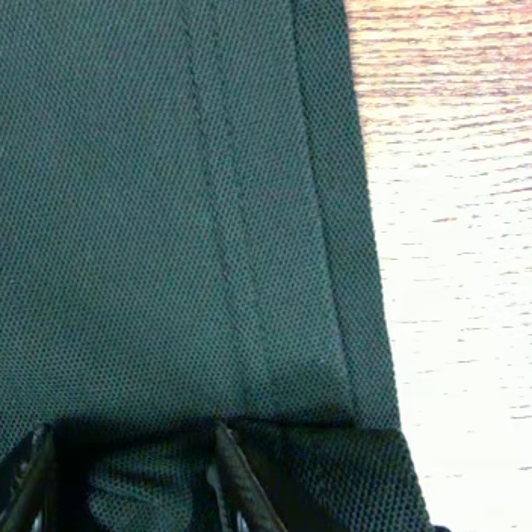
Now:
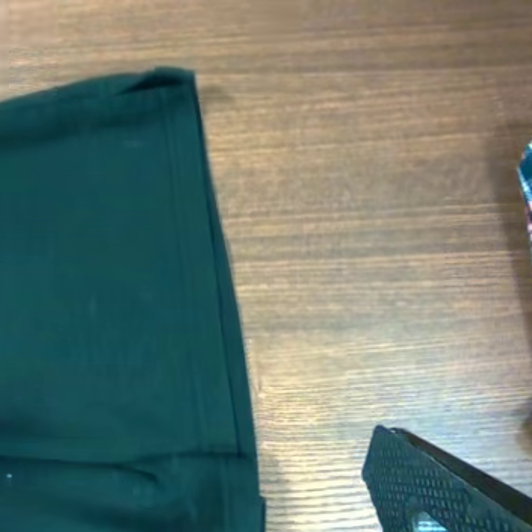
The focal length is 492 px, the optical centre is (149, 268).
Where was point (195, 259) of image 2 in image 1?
out of view
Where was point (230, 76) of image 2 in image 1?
out of view
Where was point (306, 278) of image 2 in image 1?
out of view
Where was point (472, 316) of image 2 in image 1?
out of view
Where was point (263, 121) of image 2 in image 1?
out of view
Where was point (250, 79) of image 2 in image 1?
out of view
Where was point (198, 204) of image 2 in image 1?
out of view
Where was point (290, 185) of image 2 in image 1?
out of view
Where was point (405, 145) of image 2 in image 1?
out of view
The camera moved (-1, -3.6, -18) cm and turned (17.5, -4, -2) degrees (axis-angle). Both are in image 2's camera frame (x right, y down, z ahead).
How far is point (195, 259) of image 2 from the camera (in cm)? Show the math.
Match in image 1: out of view, so can't triangulate
Depth by eye ≈ 28.8 cm
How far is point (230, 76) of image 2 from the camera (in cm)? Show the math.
Match in image 1: out of view, so can't triangulate
Depth by eye ≈ 31.3 cm
